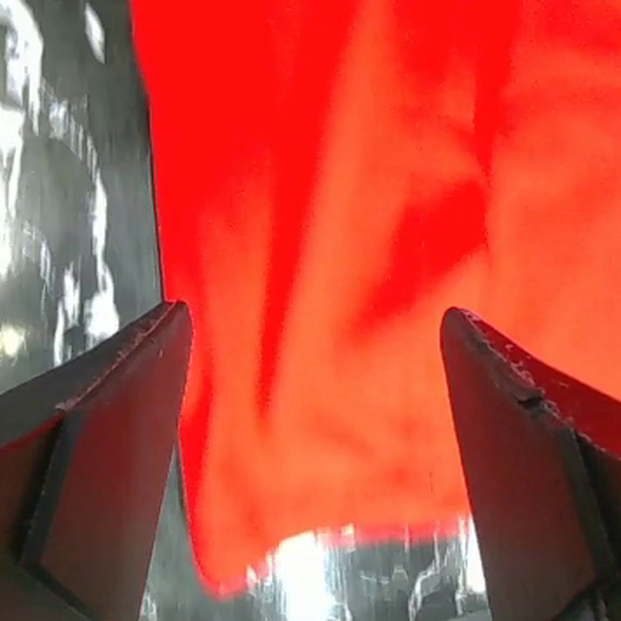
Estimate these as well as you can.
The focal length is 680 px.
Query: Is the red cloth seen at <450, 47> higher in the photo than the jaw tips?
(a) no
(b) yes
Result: b
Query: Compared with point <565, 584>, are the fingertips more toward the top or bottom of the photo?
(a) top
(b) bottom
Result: a
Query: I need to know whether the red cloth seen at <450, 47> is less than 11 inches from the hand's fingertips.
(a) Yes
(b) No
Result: a
